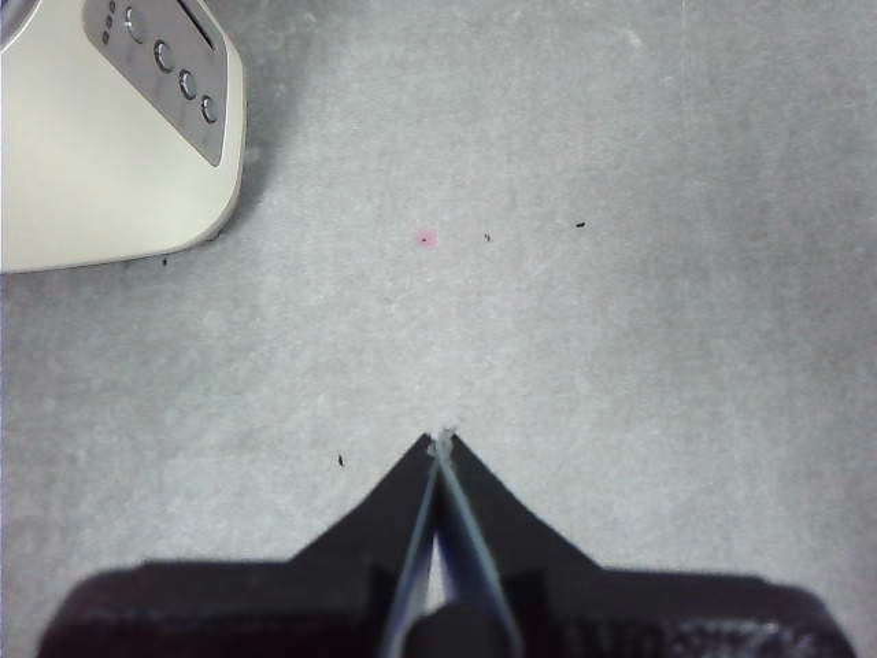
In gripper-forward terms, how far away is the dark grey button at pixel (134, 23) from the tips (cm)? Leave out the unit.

18

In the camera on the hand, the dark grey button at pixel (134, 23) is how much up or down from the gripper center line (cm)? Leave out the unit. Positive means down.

-10

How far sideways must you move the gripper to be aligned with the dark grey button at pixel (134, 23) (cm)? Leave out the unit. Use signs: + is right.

-13

